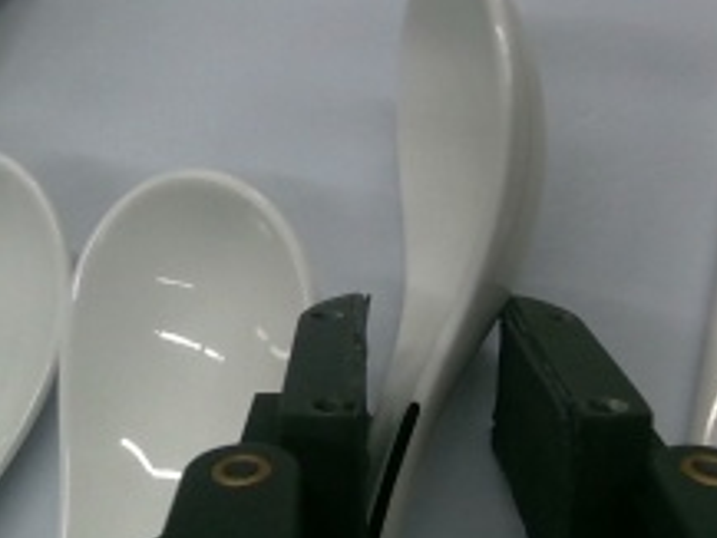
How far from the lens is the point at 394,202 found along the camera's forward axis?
13.2 cm

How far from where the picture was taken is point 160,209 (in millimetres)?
114

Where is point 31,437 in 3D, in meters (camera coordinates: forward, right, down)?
(0.125, -0.057, 0.030)

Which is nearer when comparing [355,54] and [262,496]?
[262,496]

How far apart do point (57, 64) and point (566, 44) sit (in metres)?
0.111

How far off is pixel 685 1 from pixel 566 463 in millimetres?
104

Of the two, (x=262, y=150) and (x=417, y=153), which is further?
(x=262, y=150)

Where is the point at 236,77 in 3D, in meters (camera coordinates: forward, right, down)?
(0.152, -0.025, -0.040)

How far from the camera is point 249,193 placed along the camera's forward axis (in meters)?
0.109

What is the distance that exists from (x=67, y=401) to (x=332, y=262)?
5.0 centimetres

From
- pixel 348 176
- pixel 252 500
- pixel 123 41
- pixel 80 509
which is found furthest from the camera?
pixel 123 41

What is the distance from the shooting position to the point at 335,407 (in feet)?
0.235

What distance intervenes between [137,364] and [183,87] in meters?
0.066

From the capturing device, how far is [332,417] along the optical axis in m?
0.070

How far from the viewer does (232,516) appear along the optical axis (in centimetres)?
6.0

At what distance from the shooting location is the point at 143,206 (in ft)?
0.376

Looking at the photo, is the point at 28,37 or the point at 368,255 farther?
the point at 28,37

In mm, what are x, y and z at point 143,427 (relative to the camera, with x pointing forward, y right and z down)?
(113, -34, 25)

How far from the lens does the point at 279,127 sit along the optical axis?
0.145 m

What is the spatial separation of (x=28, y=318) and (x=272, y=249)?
0.158ft

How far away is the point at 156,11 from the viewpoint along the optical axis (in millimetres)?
165

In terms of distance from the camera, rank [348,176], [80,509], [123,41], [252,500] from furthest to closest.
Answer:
[123,41], [348,176], [80,509], [252,500]

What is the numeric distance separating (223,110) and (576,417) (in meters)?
0.106
